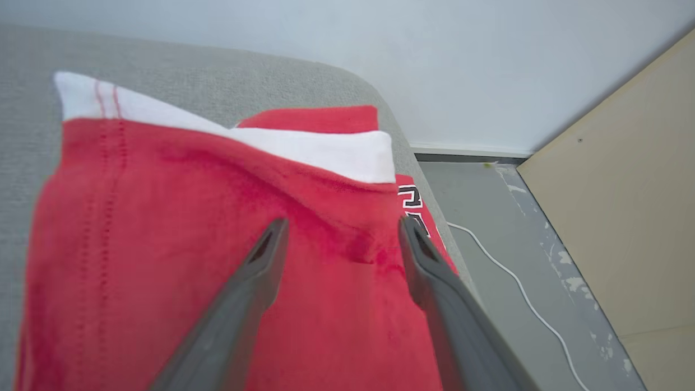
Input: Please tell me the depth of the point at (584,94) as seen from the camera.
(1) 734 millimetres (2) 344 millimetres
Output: 1
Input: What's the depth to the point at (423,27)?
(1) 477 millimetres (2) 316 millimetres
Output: 1
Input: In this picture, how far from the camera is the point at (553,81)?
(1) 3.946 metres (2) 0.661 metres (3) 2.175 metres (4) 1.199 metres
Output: 2
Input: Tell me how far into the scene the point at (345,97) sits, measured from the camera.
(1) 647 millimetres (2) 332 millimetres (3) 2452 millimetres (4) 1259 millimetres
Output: 2
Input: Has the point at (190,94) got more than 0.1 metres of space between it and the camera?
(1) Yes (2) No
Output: 1
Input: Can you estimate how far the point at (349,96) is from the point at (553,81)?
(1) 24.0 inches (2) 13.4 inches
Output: 1
